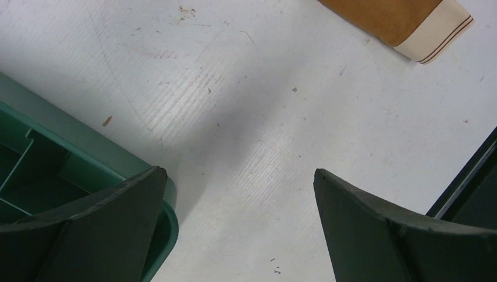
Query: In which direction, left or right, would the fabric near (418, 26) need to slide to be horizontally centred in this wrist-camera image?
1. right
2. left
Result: 2.
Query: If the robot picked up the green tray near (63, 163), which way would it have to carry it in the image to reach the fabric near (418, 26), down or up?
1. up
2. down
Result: 1.
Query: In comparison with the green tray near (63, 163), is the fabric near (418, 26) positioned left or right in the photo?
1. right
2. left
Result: 1.
